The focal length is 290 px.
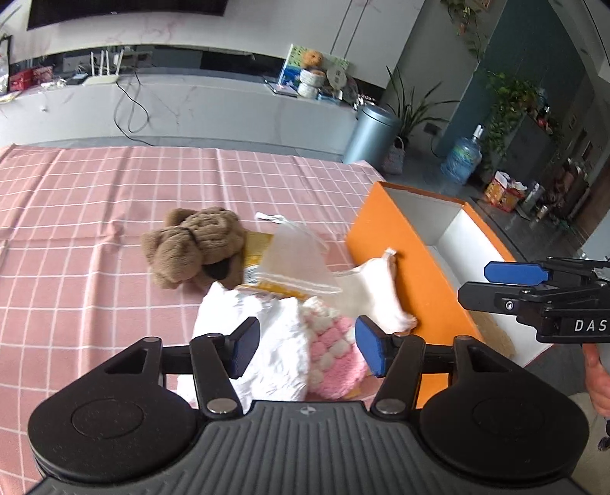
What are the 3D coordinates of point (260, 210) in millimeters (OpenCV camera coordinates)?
(-70, -58, 441)

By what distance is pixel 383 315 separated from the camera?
303mm

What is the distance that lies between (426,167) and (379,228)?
2203 millimetres

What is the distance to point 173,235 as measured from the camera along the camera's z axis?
10.91 inches

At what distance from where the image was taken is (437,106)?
6.463 ft

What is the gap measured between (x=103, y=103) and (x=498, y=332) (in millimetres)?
1732

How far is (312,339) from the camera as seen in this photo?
0.26 m

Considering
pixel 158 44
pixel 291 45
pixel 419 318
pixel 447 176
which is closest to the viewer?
pixel 419 318

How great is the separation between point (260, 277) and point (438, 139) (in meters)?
2.50

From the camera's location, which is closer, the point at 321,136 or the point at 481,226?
the point at 481,226

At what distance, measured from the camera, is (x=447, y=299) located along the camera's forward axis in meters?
0.26

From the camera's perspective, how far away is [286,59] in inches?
57.28

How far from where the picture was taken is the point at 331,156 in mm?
1752

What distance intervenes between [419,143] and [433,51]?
837 millimetres

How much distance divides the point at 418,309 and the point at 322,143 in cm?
157.6

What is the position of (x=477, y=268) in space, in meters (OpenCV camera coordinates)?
(0.300, 0.035, 0.433)

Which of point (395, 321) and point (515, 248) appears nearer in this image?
point (395, 321)

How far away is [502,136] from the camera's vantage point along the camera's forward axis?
204.7 cm

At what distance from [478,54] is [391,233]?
2.43 meters

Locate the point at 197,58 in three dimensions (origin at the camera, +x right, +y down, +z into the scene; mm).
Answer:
(-615, -1086, 1298)

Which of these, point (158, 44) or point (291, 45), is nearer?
point (158, 44)

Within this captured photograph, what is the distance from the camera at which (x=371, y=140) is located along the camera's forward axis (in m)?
1.53

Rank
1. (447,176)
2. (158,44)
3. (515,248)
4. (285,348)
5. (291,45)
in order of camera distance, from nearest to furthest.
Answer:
1. (285,348)
2. (158,44)
3. (291,45)
4. (515,248)
5. (447,176)
